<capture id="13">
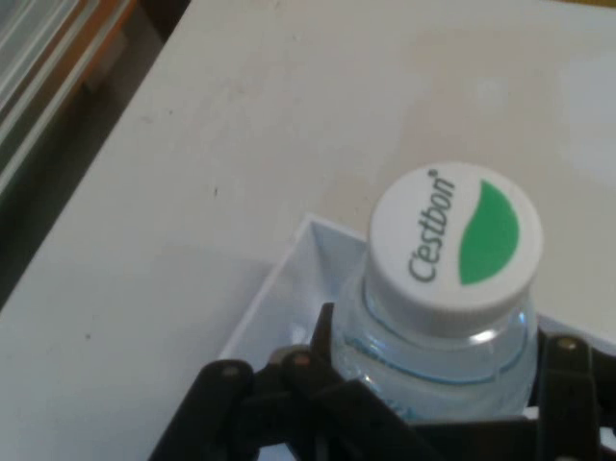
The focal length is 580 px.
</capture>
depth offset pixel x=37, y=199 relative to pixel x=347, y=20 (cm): 25.8
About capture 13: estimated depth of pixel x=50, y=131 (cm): 59.4
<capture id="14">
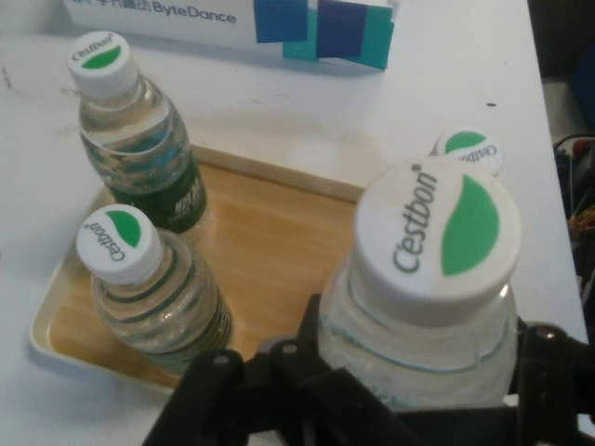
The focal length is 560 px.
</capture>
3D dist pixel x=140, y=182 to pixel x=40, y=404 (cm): 17.8
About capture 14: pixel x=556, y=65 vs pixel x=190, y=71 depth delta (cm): 71.6
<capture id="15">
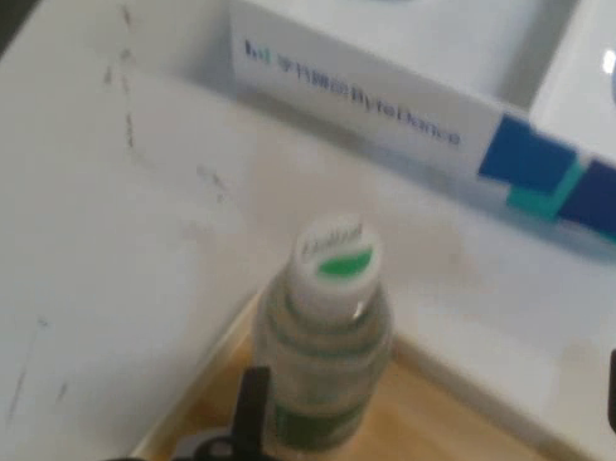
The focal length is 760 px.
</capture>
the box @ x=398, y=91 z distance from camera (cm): 47.5
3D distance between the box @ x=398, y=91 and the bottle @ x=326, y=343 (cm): 23.6
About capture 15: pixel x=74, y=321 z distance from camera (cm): 44.7
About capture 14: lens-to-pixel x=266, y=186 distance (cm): 47.1
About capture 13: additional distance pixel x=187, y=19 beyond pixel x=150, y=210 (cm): 7.7
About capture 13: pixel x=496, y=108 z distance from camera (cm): 36.0
